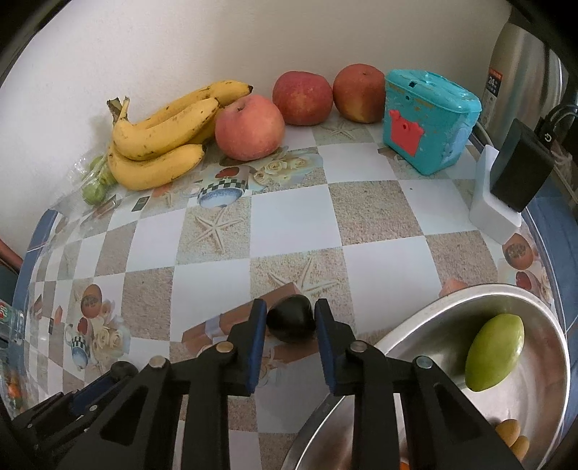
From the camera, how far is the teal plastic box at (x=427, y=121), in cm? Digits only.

13.1

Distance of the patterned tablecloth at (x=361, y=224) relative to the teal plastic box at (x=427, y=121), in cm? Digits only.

10.7

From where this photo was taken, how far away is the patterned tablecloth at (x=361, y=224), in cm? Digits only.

16.0

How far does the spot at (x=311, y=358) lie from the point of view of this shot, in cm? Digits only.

12.2

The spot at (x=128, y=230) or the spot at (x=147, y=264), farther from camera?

spot at (x=128, y=230)

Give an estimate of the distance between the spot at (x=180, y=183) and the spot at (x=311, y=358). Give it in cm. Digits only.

22.0

